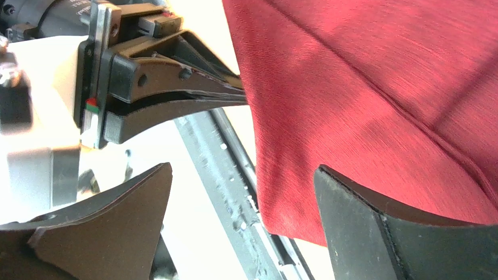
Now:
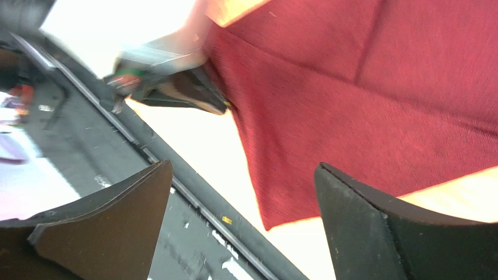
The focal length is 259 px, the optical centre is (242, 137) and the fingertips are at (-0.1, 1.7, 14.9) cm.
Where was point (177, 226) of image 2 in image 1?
[226, 177]
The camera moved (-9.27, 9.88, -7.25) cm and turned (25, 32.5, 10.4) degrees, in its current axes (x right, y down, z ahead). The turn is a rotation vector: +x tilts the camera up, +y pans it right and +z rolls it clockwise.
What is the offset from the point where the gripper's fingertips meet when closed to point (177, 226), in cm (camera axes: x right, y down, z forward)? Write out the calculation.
Same point in image 1: (226, 177)
Lens distortion: small
With the camera's turn undone = (226, 177) rotated by (-25, -32.5, -10.4) degrees = (53, 365)
Disparity in y = 365 − 226 = 139 px
Pixels from centre = 365 − 137 = 228 px
Depth = (focal length × move down − pixels from centre × move ahead) ÷ disparity = (259 × 9.88 − 228 × (-7.25)) ÷ 139 = (2558.92 − (-1653)) ÷ 139 = 4211.92 ÷ 139 = 30.3 cm
Right of the camera = (x − centre x) × depth ÷ focal length = (177 − 242) × 30.3 ÷ 259 = -7.6 cm
Down from the camera = (y − centre y) × depth ÷ focal length = (226 − 137) × 30.3 ÷ 259 = 10.4 cm
Offset = (right, down, depth) − fingertips = (-7.6, 10.4, 30.3) − (-0.1, 1.7, 14.9) = (-7.5, 8.7, 15.4) cm
Between the fingers? no
